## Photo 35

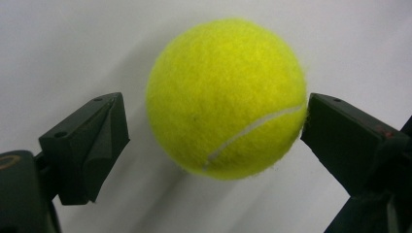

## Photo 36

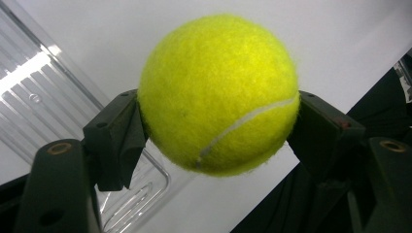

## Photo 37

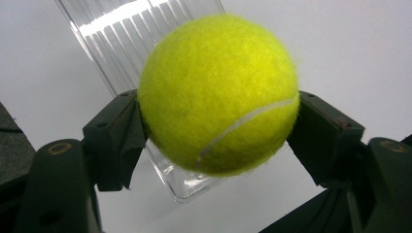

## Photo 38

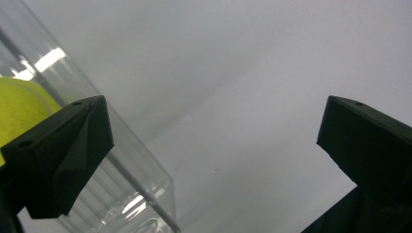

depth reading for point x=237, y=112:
0.194 m
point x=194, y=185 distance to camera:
0.195 m
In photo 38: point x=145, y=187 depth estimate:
0.187 m
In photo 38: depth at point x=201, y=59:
0.183 m
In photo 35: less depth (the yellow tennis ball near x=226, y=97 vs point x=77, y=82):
The yellow tennis ball near x=226, y=97
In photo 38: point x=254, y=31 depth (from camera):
0.188 m
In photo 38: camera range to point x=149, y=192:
0.188 m
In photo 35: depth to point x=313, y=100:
0.089 m
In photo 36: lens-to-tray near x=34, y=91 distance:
0.197 m
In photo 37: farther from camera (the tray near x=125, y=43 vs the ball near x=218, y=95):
The tray
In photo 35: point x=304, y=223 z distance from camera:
0.160 m
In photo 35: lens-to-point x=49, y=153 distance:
0.060 m
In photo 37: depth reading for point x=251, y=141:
0.065 m
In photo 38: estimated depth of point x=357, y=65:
0.210 m
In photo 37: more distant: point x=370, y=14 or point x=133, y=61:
Point x=370, y=14
